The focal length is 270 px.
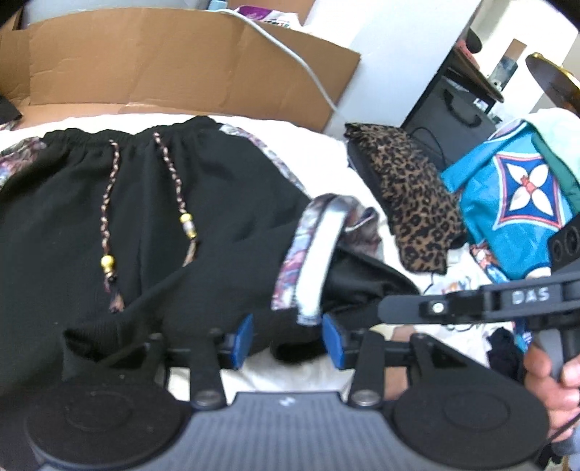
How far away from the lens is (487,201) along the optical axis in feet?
1.48

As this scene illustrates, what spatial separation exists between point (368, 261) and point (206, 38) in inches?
18.75

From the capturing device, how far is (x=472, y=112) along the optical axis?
64.7cm

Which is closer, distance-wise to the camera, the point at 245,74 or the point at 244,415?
the point at 244,415

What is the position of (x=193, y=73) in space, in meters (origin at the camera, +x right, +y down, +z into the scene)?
(-0.181, -0.349, 0.405)

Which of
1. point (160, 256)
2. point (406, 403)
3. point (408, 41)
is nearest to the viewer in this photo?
point (406, 403)

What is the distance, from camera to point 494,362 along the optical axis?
1.032 feet

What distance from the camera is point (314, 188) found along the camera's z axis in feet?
1.33

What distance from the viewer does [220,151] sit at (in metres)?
0.34

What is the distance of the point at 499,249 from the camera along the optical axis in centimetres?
45.5

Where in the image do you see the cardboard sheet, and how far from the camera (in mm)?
(163, 62), 372 mm

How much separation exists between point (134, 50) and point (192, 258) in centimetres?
44.9

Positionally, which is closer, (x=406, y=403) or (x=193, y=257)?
(x=406, y=403)

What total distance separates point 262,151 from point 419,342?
33.9 centimetres

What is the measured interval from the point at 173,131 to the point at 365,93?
16.29 inches

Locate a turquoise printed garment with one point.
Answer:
(515, 203)

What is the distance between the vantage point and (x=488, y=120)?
25.47 inches

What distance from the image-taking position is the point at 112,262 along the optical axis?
0.686 feet

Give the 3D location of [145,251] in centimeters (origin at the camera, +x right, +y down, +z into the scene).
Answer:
(-13.2, -0.2, 22.4)

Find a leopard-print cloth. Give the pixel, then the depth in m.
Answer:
[417, 203], 0.401 m
